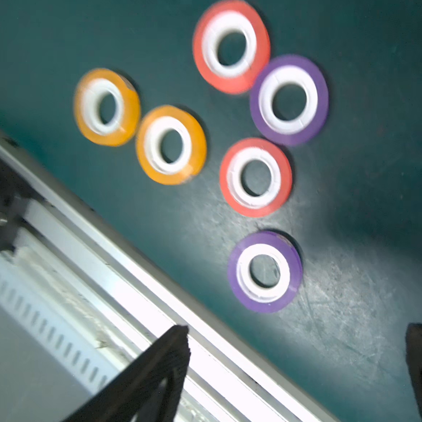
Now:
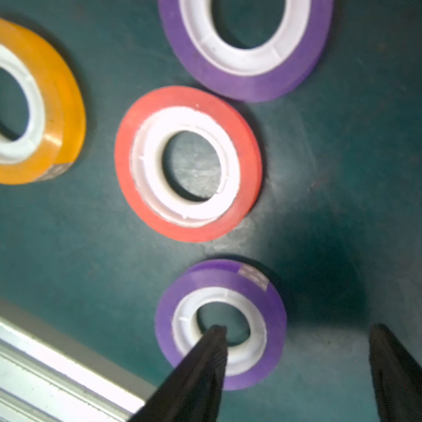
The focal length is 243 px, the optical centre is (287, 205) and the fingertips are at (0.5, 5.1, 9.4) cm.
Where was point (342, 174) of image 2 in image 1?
[335, 184]
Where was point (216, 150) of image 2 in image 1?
[270, 169]
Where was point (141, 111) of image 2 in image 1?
[234, 150]
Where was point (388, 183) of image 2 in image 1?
[361, 189]
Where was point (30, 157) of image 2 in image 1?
[179, 171]
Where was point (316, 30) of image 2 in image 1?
[321, 111]
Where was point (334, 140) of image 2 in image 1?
[330, 165]
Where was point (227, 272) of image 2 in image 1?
[270, 237]
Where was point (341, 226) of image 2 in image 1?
[334, 213]
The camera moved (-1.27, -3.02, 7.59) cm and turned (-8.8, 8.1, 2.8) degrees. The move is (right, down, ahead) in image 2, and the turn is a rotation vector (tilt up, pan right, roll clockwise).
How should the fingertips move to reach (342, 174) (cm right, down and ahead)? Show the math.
In image 1: (335, 184)
Lens distortion: small
Without the rotation = (335, 184) rotated by (8.8, -8.1, -2.8) degrees = (299, 145)
Shift in x = 299 - 342 = -43 px
Pixels from centre = 299 - 287 = 12 px
Depth = (focal length * move right - pixels from centre * move ahead) / shift = (243 * (-1.27) - 12 * 7.59) / (-43) = (-308.61 - 91.08) / (-43) = -399.69 / (-43) = 9.3 cm
Right of the camera = (x - centre x) * depth / focal length = (342 - 287) * 9.3 / 243 = 2.1 cm
Down from the camera = (y - centre y) * depth / focal length = (174 - 205) * 9.3 / 243 = -1.2 cm
From the fingertips = (right, down, depth) - fingertips = (2.1, -1.2, 9.3) - (0.5, 5.1, 9.4) = (1.6, -6.3, -0.1) cm
Between the fingers? no
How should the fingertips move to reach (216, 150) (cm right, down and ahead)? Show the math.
In image 1: (270, 169)
Lens distortion: small
Without the rotation = (270, 169) rotated by (8.8, -8.1, -2.8) degrees = (231, 130)
Shift in y = 130 - 150 = -20 px
Pixels from centre = 130 - 205 = -75 px
Depth = (focal length * move down - pixels from centre * move ahead) / shift = (243 * (-3.02) - (-75) * 7.59) / (-20) = (-733.86 - (-569.25)) / (-20) = -164.61 / (-20) = 8.2 cm
Right of the camera ≈ -2.4 cm
Down from the camera ≈ -1.7 cm
From the fingertips = (right, down, depth) - fingertips = (-2.4, -1.7, 8.2) - (0.5, 5.1, 9.4) = (-2.9, -6.8, -1.2) cm
Between the fingers? no
